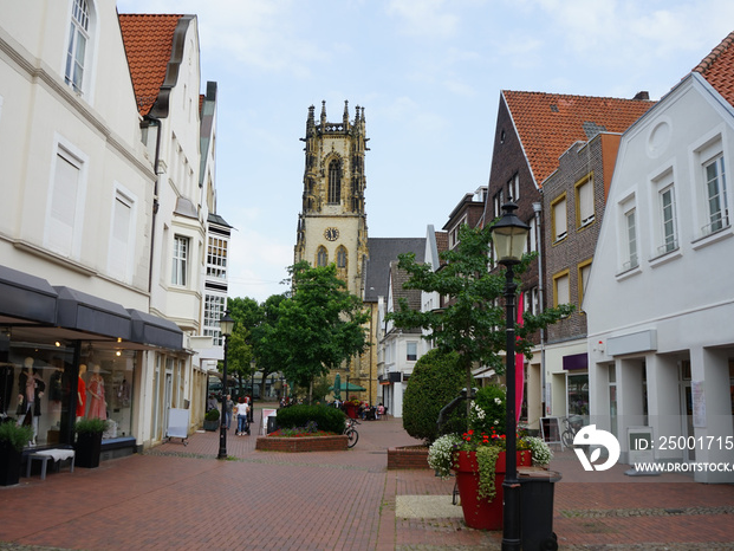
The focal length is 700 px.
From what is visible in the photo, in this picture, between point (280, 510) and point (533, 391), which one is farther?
point (533, 391)

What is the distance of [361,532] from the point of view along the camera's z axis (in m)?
9.33

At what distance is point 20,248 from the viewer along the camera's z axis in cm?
1235

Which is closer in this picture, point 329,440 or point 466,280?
point 466,280

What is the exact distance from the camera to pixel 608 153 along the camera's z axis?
2070 cm

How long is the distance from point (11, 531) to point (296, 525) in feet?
11.8

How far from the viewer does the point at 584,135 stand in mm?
28929

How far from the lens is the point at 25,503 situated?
1049 cm

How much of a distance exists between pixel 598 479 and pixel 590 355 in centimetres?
573

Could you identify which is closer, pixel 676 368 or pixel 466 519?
pixel 466 519

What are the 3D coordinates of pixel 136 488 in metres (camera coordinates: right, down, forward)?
(-4.25, 3.93, 12.80)

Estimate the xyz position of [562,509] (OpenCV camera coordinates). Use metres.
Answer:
(3.01, 3.60, 10.75)

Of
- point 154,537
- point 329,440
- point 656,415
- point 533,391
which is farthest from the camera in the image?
point 533,391

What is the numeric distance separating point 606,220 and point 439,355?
5644 millimetres

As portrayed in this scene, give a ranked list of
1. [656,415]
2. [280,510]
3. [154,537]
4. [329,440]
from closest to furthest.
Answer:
[154,537] → [280,510] → [656,415] → [329,440]

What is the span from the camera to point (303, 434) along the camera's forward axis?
2322cm

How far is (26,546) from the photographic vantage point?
25.5 ft

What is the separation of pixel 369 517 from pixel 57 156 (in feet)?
30.6

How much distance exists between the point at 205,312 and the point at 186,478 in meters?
22.2

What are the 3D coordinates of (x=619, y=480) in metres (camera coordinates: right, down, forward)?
(5.05, 4.10, 13.94)

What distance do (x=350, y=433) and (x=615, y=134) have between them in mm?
13551

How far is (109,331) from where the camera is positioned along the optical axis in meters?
14.9

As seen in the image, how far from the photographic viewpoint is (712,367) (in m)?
13.5
